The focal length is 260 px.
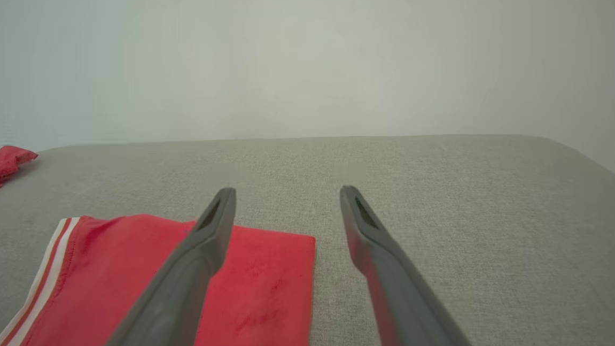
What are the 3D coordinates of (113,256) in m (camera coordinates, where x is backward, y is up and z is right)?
(-0.207, -0.069, -0.160)

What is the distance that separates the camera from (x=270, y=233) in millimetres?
232

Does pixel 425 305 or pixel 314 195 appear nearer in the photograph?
pixel 425 305

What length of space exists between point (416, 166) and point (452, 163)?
4.9cm

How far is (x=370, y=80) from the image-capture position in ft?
1.83

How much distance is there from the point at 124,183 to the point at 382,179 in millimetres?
341

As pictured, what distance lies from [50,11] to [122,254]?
719 millimetres

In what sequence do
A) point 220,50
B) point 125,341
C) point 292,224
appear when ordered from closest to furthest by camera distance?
point 125,341
point 292,224
point 220,50

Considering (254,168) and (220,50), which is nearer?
(254,168)

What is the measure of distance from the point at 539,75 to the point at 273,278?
0.64 metres

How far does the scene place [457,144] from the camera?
397mm

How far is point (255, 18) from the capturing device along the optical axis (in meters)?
0.52

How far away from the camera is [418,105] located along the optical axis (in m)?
0.57

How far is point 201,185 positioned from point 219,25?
38.6cm

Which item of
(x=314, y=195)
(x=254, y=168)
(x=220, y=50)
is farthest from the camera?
(x=220, y=50)

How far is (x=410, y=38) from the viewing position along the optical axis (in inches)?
19.99

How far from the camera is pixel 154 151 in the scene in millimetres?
438

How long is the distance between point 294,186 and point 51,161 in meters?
0.48

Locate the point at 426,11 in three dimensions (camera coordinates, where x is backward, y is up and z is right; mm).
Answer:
(-481, 300, 220)

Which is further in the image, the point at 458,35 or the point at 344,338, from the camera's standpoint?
the point at 458,35

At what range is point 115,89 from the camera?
63.3 centimetres

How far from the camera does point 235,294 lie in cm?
18.8

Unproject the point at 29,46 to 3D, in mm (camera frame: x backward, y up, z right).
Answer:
(-599, 324, -713)
